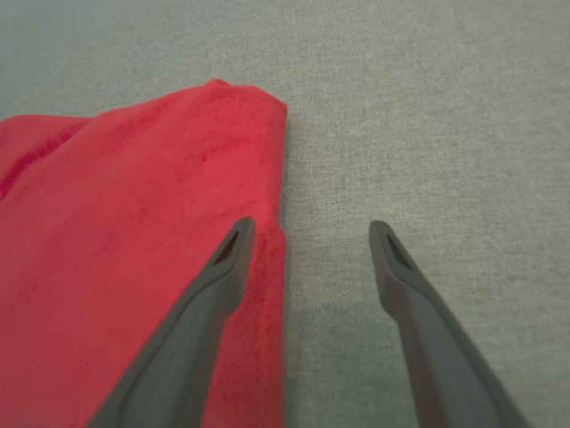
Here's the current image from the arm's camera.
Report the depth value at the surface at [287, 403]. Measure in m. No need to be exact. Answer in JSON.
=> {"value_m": 0.13}
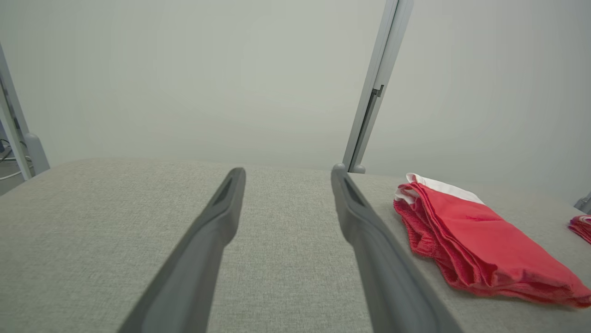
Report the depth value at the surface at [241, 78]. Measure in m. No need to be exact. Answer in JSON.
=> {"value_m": 0.62}
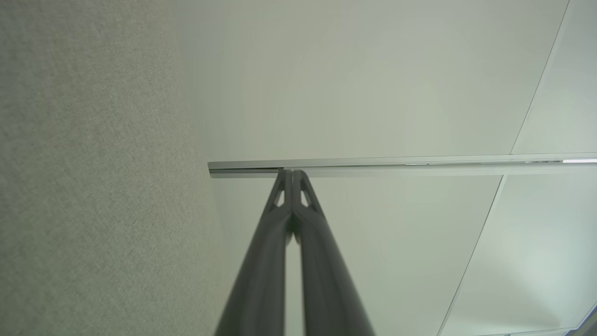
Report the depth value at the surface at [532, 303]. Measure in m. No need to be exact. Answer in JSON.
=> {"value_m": 0.87}
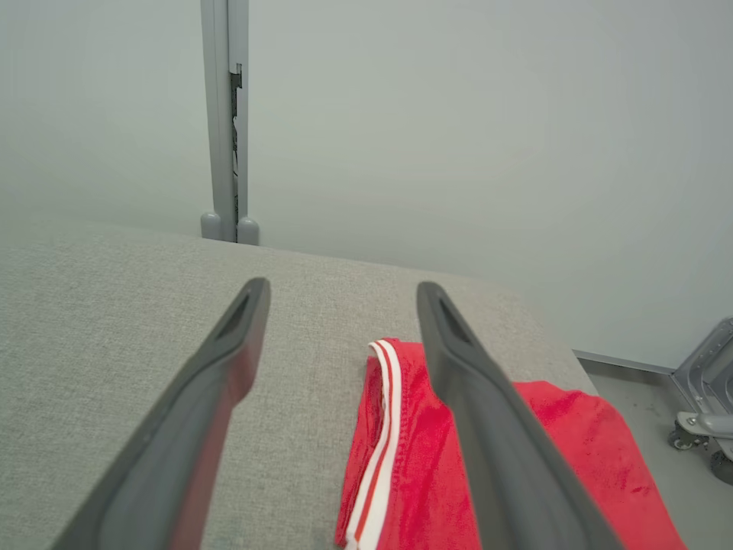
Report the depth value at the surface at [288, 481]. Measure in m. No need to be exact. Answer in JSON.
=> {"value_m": 0.21}
